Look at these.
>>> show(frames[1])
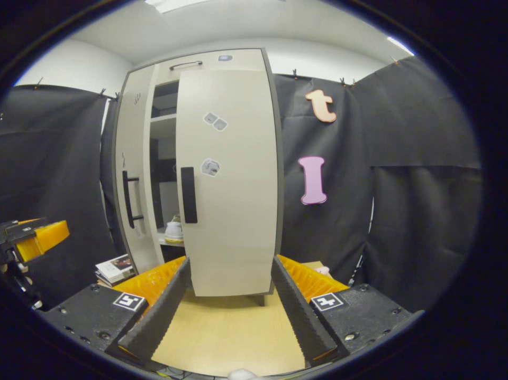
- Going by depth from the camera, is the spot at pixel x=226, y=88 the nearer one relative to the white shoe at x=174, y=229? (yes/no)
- yes
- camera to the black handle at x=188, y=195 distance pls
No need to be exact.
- Maybe 36 centimeters.
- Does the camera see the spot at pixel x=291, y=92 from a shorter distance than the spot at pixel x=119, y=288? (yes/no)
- no
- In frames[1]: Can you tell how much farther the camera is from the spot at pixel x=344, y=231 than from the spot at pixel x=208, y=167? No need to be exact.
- My estimate is 60 centimeters.
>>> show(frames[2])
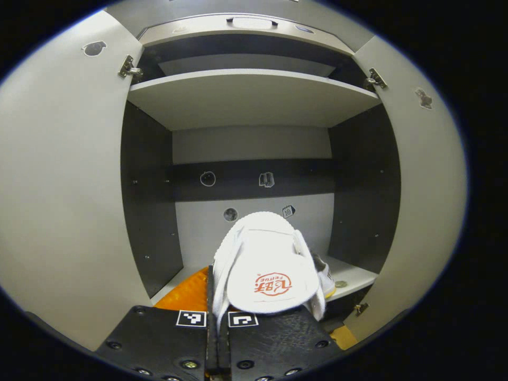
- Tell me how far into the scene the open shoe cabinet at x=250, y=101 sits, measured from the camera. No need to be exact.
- It's roughly 30 centimeters from the lens.
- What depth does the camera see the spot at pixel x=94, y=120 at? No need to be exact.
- 11 centimeters, roughly.
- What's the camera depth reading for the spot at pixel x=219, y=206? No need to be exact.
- Roughly 47 centimeters.
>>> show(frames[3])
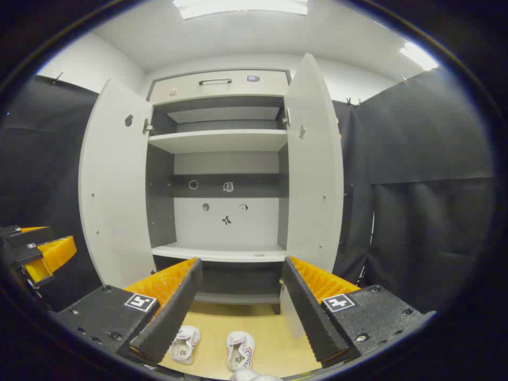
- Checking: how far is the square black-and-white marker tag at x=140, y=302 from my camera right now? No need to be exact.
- 6 centimeters from the camera.
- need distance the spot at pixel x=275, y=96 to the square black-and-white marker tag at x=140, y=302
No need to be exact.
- About 64 centimeters apart.
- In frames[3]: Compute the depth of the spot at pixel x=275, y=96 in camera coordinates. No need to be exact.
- Somewhere near 50 centimeters.
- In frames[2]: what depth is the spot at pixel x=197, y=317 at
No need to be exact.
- I'd say 6 centimeters.
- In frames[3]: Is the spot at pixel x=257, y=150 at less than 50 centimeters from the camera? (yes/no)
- no
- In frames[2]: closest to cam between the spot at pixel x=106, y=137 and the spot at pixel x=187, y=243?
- That would be the spot at pixel x=106, y=137.
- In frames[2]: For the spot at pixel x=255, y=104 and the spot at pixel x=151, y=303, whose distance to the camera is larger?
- The spot at pixel x=255, y=104 is further.
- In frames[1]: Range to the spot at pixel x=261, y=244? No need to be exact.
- Roughly 44 centimeters.
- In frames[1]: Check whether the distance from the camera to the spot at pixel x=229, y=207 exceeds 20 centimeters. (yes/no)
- yes
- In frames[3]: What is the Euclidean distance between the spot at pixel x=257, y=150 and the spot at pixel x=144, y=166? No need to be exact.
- About 47 centimeters.
